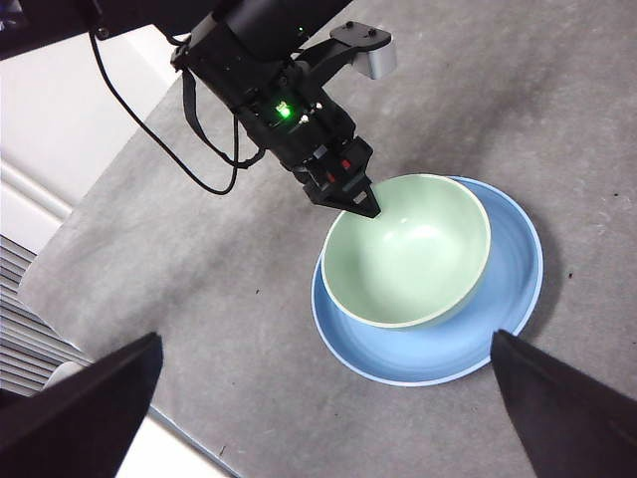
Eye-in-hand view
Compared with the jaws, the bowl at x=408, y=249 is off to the right.
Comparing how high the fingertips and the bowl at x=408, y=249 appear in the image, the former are lower.
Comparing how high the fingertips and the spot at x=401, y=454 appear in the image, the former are higher.
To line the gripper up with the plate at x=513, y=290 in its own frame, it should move 14.7 cm to the right and 9.5 cm down.
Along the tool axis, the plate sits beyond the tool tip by 21.2 cm.
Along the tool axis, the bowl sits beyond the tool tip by 27.2 cm.
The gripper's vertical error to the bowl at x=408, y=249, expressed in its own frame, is 8.5 cm down.
